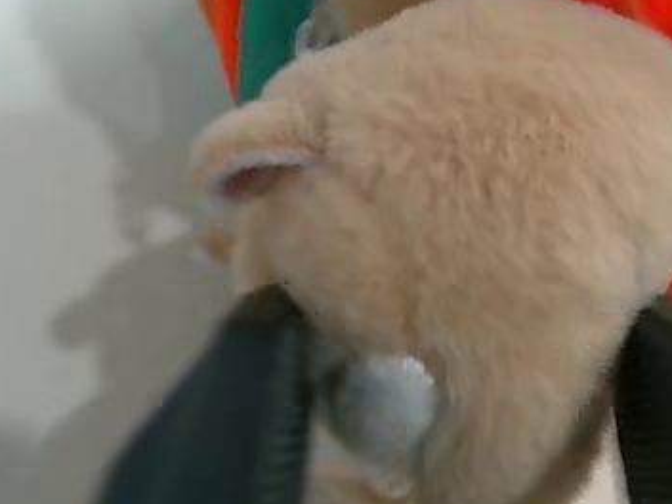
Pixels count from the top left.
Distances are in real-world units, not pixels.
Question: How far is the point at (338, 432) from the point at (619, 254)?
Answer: approx. 1.5 inches

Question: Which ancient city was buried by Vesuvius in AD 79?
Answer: Pompeii was buried by the eruption of Vesuvius in AD 79.

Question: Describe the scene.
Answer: A fuzzy tan plush toy fills much of the view, with dark gripper fingers on either side of it. Some bright orange-red and green material shows behind it at the top. A pale surface with soft shadows is on the left.

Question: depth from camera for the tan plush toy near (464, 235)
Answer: approx. 3.1 inches

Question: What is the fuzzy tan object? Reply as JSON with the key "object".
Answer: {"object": "plush toy"}

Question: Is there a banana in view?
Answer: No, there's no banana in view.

